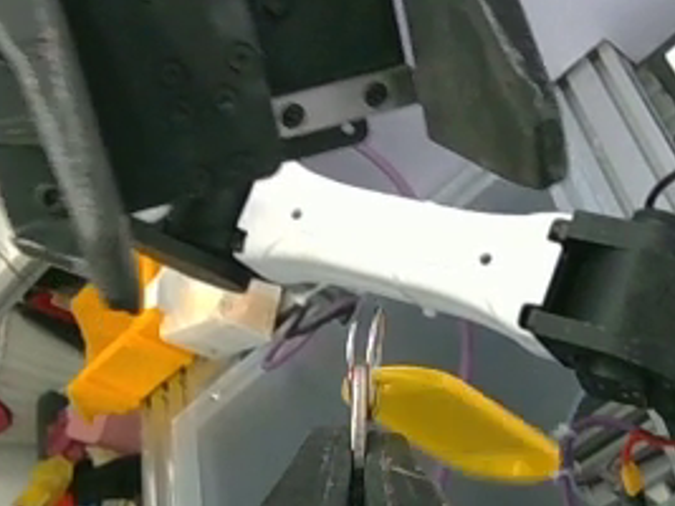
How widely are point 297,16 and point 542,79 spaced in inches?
3.14

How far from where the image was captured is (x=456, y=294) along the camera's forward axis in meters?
0.51

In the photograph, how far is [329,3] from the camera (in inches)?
8.83

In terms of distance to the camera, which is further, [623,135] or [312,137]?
[623,135]

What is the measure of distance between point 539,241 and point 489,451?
0.34 metres

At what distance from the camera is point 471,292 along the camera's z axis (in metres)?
0.51

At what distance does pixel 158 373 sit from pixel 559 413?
1.600 feet

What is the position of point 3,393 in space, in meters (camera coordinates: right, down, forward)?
(-0.891, 0.377, 2.673)

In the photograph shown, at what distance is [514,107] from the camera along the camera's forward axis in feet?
0.54

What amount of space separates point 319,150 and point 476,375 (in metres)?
0.50

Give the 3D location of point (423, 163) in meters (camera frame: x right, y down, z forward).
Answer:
(0.071, -0.072, 0.817)

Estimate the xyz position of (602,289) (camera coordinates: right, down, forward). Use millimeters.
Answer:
(126, 18, 468)

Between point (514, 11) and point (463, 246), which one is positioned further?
point (463, 246)

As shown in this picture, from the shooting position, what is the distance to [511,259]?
1.637ft

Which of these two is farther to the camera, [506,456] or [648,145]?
[648,145]

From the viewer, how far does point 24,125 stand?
199 mm

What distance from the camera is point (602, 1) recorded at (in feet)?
2.37

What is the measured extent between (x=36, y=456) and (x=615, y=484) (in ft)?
8.15

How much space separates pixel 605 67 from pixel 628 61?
17mm

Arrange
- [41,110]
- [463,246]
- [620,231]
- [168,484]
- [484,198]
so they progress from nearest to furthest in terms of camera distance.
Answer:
[41,110], [620,231], [463,246], [484,198], [168,484]

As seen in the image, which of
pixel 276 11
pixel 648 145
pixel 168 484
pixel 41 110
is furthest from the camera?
pixel 168 484

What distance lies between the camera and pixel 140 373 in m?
0.99

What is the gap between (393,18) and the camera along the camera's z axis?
0.23 m
